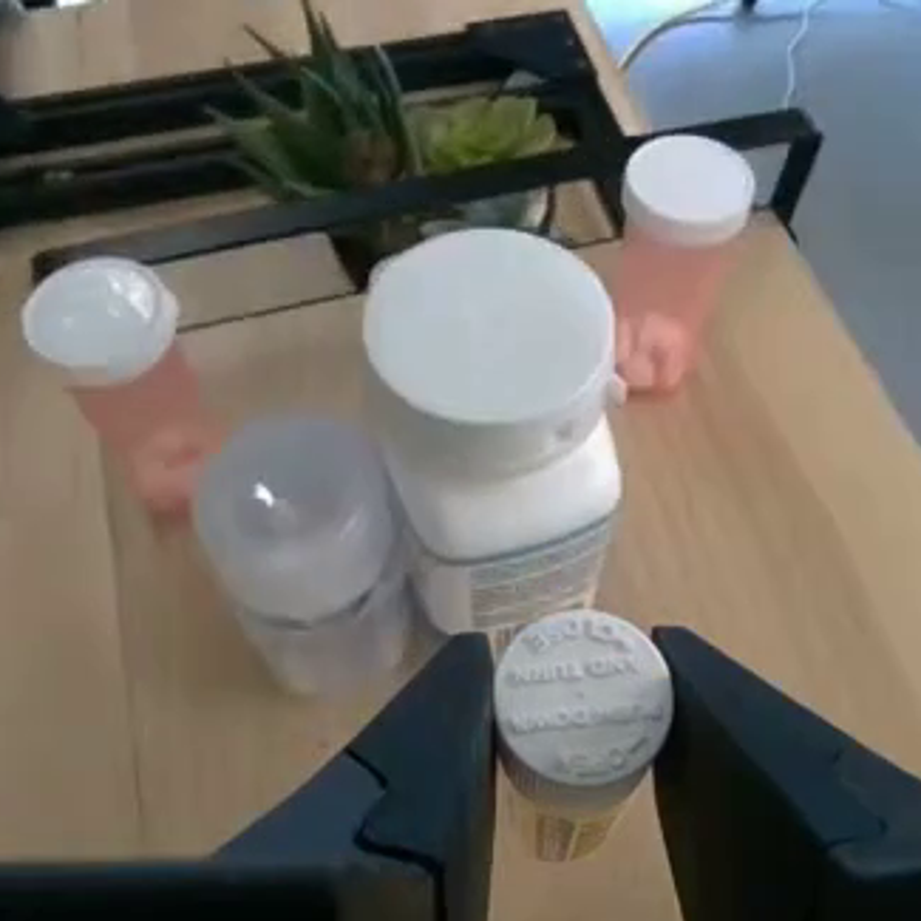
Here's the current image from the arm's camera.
Should a gripper that must stay clear of the white jar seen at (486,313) avoid moving left from the white cap seen at (687,179), as seen by the camera? yes
Seen from the reverse side of a transparent slide of this photo, which side of the white cap seen at (687,179) is the white jar on: right or left? right
